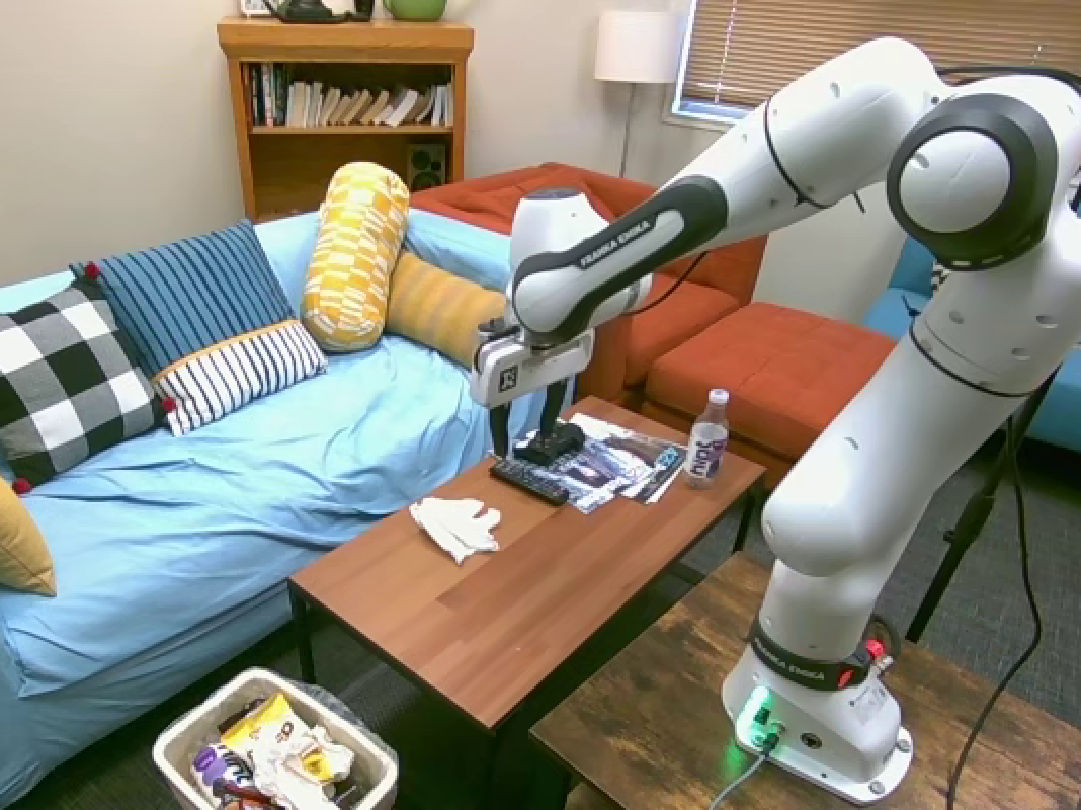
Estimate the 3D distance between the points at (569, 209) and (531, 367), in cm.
20.8
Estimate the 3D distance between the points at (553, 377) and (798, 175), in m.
0.441
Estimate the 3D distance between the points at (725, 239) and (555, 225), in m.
0.226
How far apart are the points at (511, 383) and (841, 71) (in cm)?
49.3
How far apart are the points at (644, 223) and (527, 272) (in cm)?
14.2
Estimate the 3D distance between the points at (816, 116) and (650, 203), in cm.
15.1
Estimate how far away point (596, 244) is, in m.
0.794
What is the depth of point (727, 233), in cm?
74.1
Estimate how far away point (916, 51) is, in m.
0.632
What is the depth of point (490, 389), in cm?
100.7
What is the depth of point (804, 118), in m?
0.662
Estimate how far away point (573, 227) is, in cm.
91.4
